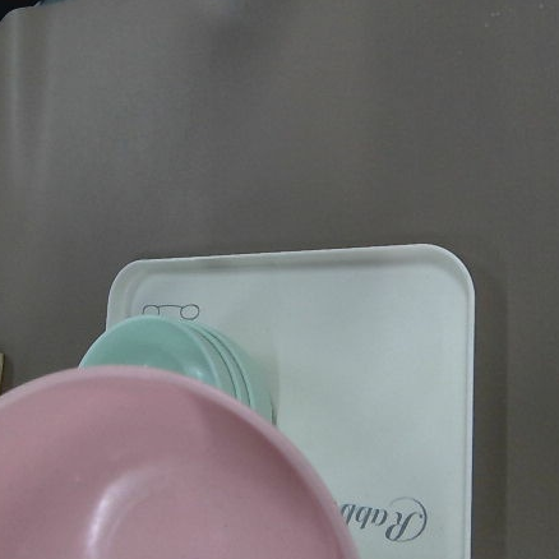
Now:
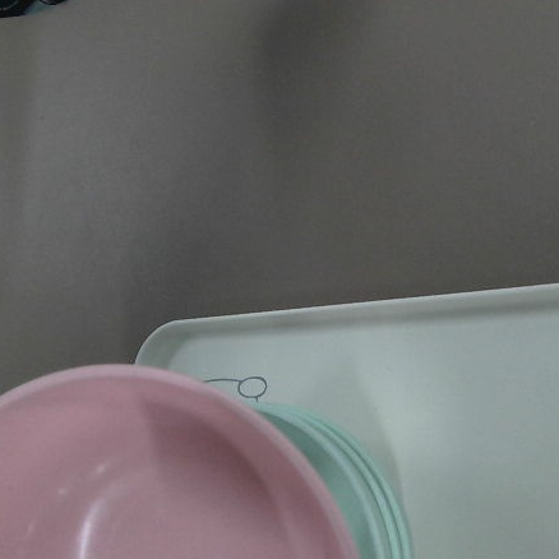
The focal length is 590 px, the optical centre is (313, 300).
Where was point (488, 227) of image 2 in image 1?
[353, 202]
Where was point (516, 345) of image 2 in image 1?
[360, 289]
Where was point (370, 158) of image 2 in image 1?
[281, 144]
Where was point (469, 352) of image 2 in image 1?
[330, 293]
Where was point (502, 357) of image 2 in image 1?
[350, 298]
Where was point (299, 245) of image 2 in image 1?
[228, 208]
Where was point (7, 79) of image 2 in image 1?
[28, 59]
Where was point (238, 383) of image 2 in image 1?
[180, 308]
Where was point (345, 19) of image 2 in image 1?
[273, 31]
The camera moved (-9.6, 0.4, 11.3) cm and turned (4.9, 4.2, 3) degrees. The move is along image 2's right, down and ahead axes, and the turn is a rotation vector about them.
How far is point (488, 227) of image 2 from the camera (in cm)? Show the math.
Same point in image 1: (353, 202)
Lens distortion: small
Without the rotation = (353, 202) rotated by (-4.9, -4.2, -3) degrees = (306, 253)
Disparity in x = 306 - 488 = -182 px
Pixels from centre = 306 - 313 = -7 px
Depth = (focal length × move right - pixels from centre × move ahead) / disparity = (590 × (-9.6) - (-7) × 11.3) / (-182) = (-5664 - (-79.1)) / (-182) = -5584.9 / (-182) = 30.7 cm
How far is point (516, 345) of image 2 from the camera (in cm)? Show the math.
Same point in image 1: (360, 289)
Lens distortion: small
Without the rotation = (360, 289) rotated by (-4.9, -4.2, -3) degrees = (317, 338)
Disparity in x = 317 - 516 = -199 px
Pixels from centre = 317 - 313 = 4 px
Depth = (focal length × move right - pixels from centre × move ahead) / disparity = (590 × (-9.6) - 4 × 11.3) / (-199) = (-5664 - 45.2) / (-199) = -5709.2 / (-199) = 28.7 cm
